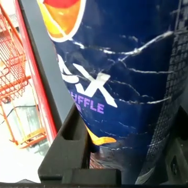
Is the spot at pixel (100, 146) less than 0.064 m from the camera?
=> no
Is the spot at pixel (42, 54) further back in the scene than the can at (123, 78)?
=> yes
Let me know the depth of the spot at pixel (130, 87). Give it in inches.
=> 2.2
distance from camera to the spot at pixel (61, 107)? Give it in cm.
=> 23.6
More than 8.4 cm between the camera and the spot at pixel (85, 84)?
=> no
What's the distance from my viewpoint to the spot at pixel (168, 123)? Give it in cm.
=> 7.3
